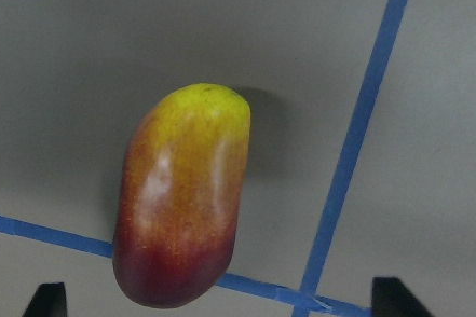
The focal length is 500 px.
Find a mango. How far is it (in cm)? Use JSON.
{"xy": [187, 153], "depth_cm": 22.9}
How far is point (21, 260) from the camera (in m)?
0.295
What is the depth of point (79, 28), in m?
0.267
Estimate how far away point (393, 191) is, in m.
0.271
